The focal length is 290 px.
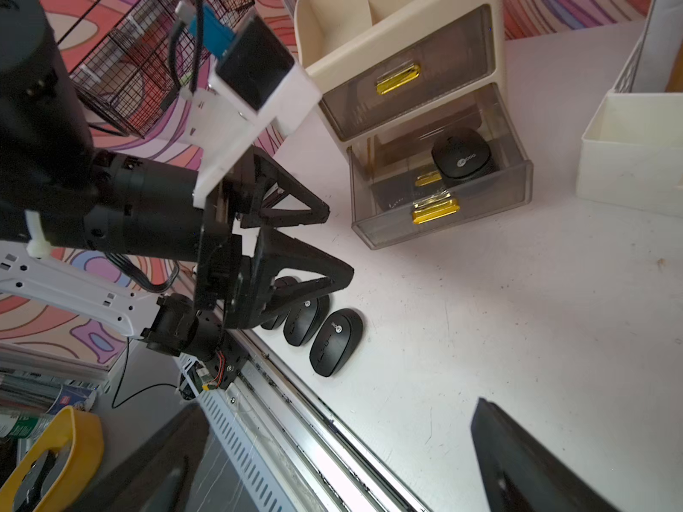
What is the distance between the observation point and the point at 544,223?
374 millimetres

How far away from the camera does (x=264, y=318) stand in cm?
19.5

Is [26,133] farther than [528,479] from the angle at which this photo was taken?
Yes

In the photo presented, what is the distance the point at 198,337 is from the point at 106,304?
0.15 meters

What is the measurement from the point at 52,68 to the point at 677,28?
527 millimetres

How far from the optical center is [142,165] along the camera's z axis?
169 mm

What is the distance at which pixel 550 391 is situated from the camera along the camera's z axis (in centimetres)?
29.4

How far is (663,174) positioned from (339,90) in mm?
349

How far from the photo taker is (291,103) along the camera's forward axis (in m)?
0.15

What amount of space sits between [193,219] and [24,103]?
82 millimetres

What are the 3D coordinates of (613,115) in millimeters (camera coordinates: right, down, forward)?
(317, -153, 331)

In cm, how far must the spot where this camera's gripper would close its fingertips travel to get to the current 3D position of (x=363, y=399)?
31.5

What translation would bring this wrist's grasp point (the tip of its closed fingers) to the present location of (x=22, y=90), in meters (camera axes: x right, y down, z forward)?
(-0.111, -0.103, 0.003)

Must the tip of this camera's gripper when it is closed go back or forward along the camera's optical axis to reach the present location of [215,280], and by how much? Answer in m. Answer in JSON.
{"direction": "forward", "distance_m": 0.085}

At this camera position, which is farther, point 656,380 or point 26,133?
point 656,380

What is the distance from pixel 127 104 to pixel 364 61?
1.775 ft

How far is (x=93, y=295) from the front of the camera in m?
0.40

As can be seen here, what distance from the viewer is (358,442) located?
0.36 metres

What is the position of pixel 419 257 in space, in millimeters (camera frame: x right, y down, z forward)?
(120, 1, 440)

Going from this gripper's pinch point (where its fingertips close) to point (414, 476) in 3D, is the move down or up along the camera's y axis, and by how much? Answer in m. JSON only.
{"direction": "down", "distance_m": 0.176}

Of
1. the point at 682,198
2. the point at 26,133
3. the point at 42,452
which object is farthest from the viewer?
the point at 42,452

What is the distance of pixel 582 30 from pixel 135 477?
2.470 ft

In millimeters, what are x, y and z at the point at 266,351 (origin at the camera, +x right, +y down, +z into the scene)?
(-132, 156, 507)

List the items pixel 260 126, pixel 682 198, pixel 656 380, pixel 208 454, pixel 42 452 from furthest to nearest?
pixel 42 452
pixel 208 454
pixel 682 198
pixel 656 380
pixel 260 126

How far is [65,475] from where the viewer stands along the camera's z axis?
507 mm

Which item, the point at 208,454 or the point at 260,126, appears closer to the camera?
the point at 260,126

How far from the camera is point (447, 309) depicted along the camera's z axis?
0.38m
